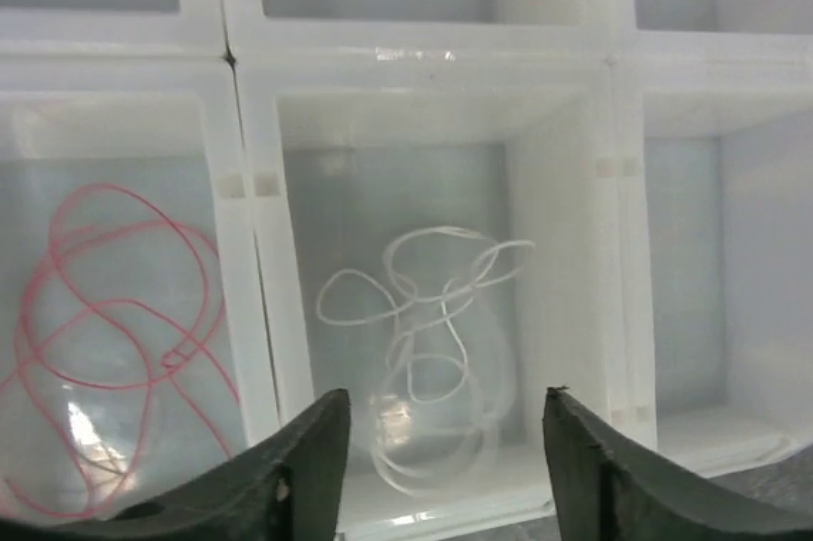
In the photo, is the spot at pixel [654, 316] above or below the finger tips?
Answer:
above
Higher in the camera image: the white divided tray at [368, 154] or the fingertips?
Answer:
the white divided tray at [368, 154]
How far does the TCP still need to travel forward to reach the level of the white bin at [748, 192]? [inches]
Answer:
5.8 inches
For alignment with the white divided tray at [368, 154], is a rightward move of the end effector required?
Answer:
nope
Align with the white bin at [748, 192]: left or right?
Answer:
right
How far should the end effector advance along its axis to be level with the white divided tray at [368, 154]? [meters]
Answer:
0.134 meters
